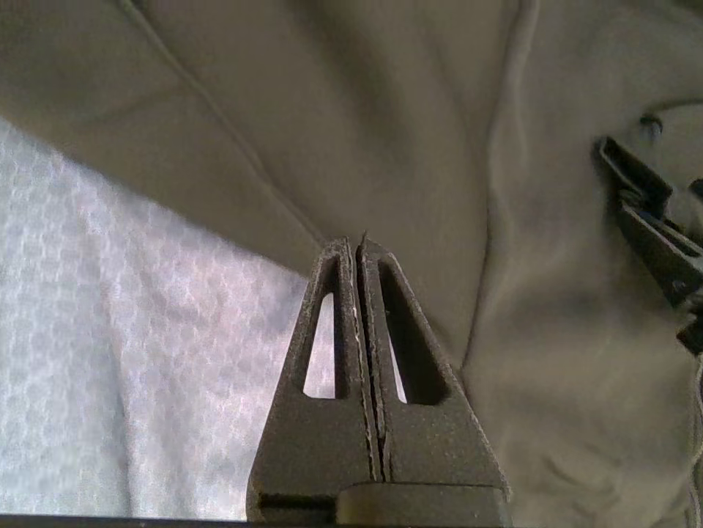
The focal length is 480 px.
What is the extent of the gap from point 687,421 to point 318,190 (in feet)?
1.217

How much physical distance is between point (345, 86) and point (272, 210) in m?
0.061

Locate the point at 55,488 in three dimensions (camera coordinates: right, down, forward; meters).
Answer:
(-0.110, 0.083, 0.166)

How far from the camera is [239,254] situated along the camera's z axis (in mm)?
193

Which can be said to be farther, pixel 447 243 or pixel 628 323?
pixel 628 323

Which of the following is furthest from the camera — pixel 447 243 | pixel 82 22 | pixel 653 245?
pixel 653 245

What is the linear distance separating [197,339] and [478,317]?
13.3 centimetres

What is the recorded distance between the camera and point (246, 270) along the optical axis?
195mm

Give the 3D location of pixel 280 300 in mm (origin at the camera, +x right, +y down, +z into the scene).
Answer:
(-31, 16, 203)

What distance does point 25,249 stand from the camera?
0.167 meters

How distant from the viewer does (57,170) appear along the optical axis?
167 mm

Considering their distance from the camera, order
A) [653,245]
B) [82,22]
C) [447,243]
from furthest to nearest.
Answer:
[653,245], [447,243], [82,22]

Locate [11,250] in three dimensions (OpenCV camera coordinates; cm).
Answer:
(-12.7, -0.5, 16.7)

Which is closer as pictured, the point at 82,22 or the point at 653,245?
the point at 82,22

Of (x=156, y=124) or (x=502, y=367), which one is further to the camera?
(x=502, y=367)

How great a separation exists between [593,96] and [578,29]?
3.9 centimetres

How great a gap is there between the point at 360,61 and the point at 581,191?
6.84 inches

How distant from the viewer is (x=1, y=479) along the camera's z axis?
0.163 metres

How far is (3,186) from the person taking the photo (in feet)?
0.550

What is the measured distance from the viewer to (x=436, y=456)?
75 millimetres

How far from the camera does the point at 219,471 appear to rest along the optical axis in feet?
0.626

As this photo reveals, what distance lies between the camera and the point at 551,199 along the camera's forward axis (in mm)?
283

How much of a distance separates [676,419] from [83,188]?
0.436 m
